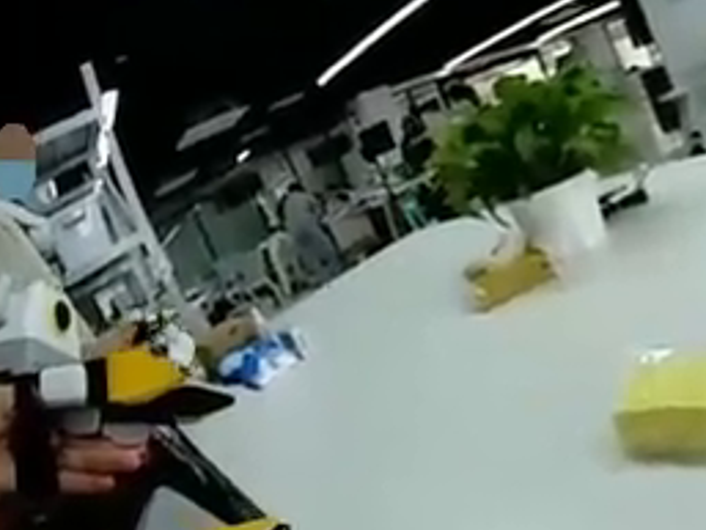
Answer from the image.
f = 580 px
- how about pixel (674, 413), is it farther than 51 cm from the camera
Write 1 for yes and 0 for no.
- 0
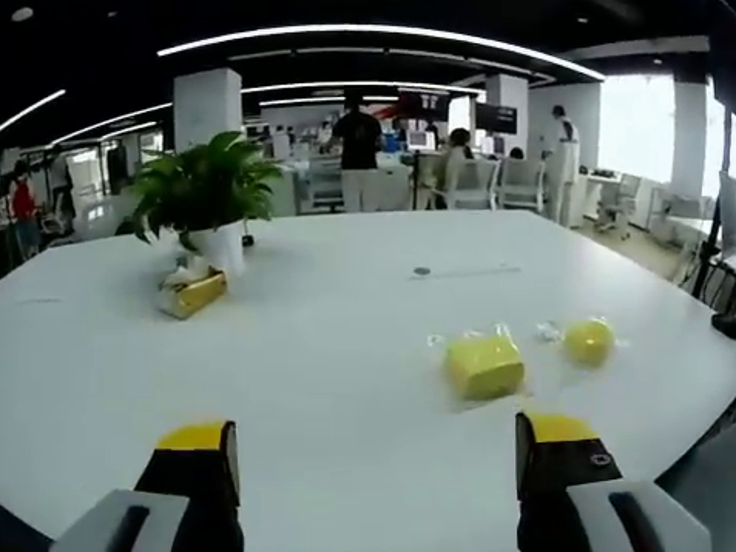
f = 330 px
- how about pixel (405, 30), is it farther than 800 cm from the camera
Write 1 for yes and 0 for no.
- 0
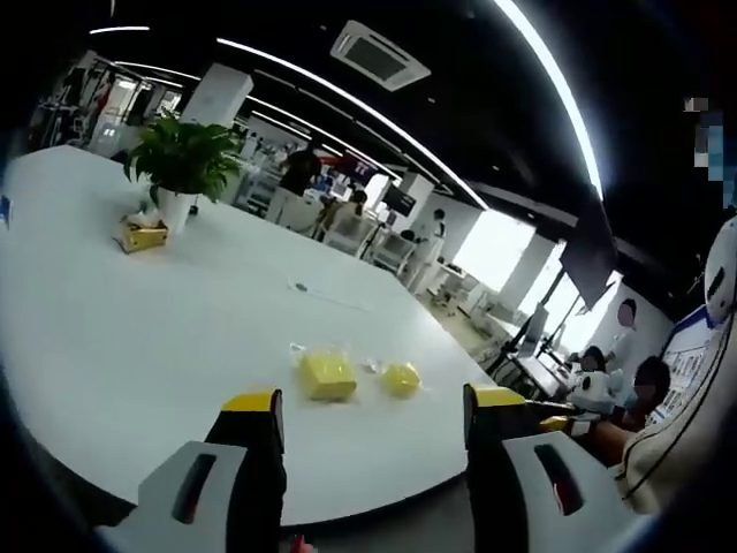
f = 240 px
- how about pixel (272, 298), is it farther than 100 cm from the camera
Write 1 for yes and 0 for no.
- 0
